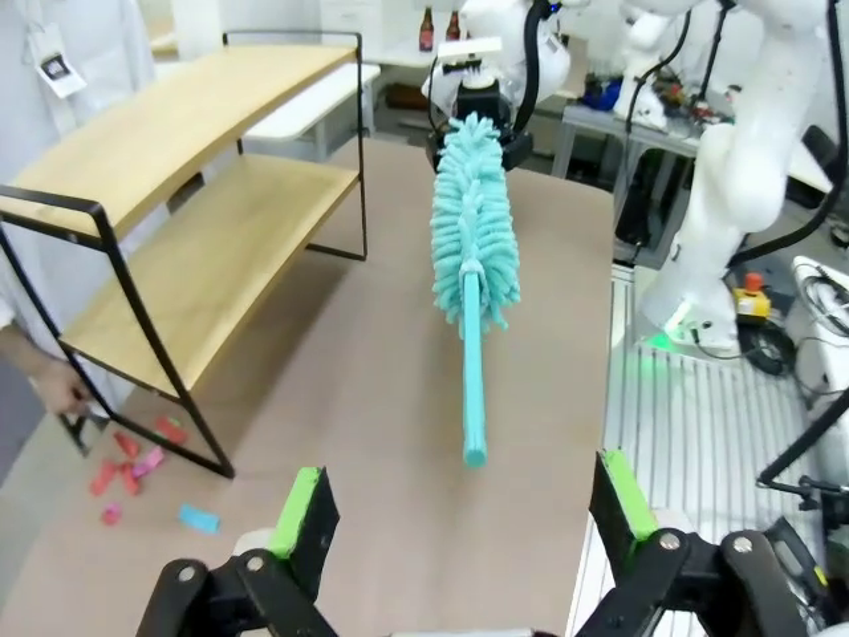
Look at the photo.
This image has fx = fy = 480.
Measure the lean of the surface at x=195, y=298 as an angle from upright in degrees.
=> 89 degrees
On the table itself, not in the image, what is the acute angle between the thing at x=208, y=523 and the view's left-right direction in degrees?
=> 13 degrees
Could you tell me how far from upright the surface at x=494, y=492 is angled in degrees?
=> 90 degrees
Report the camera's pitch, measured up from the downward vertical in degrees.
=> 43 degrees
